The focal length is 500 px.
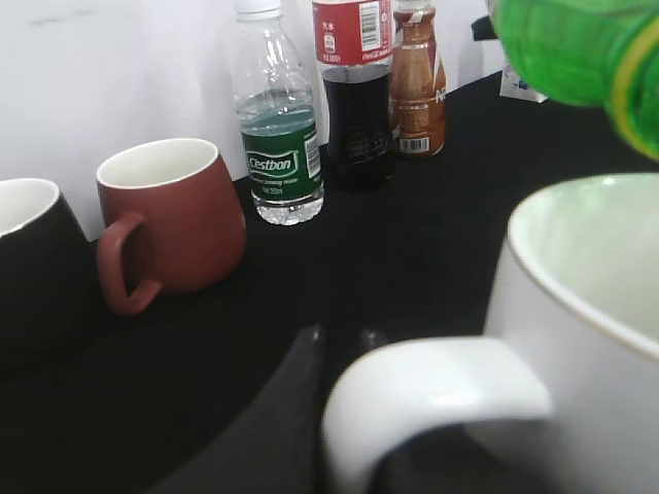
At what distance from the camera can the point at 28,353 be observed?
0.851ft

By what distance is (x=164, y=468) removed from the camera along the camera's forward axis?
205 mm

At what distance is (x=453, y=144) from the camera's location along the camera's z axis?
0.452m

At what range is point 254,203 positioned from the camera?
381mm

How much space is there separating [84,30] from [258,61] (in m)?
0.123

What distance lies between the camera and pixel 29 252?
0.248m

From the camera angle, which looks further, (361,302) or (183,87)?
(183,87)

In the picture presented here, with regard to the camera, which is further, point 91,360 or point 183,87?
point 183,87

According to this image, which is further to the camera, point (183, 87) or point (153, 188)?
point (183, 87)

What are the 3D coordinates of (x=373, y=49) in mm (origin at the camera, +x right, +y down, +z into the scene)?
(30, -124, 349)

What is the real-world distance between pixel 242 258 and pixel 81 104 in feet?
0.525

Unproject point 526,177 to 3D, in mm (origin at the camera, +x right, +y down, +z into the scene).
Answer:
(148, -39, 382)

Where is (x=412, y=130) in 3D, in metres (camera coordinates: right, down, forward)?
(0.069, -0.084, 0.425)

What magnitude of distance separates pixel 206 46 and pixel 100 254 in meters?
0.212

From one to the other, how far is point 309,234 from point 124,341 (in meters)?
0.135

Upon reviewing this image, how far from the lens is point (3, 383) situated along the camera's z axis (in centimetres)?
25.8

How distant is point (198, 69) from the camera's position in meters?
0.403

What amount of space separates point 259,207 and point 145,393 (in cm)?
16.4

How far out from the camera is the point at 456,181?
0.390 meters

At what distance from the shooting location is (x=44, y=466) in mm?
213

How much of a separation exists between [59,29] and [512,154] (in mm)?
345
